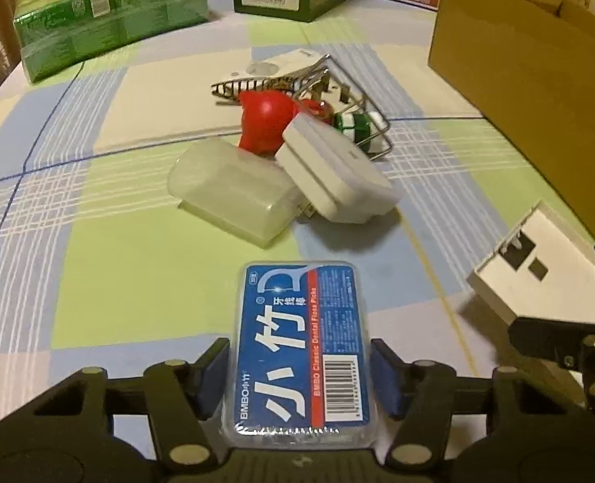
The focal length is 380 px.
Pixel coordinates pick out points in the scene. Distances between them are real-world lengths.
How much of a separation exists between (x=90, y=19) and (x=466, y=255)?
1.582 feet

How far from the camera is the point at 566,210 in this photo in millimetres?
250

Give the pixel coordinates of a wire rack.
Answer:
(352, 98)

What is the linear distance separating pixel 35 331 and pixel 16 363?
0.023 meters

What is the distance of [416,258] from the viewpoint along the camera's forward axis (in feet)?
0.714

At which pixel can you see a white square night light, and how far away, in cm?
(333, 170), 19.0 cm

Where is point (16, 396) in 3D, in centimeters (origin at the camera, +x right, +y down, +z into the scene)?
(-15.2, 8.2, 15.0)

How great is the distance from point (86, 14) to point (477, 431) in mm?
544

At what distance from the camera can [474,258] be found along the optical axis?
0.218 m

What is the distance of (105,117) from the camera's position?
313 millimetres

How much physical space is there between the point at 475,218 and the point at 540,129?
115 mm

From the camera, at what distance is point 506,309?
0.160 meters

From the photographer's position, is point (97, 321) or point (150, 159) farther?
point (150, 159)

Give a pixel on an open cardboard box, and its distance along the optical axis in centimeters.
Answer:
[566,98], 22.3 centimeters

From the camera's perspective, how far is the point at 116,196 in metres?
0.246

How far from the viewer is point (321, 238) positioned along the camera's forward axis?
226mm

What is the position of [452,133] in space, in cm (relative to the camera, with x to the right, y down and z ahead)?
(13.7, -9.7, 30.8)

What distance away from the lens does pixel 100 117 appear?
1.026 feet

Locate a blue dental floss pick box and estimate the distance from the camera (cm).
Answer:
[300,337], 14.4 cm

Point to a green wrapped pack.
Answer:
[108,16]

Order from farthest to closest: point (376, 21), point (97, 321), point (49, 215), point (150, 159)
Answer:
point (376, 21)
point (150, 159)
point (49, 215)
point (97, 321)

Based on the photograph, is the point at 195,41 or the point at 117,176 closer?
the point at 117,176

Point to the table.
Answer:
(56, 247)
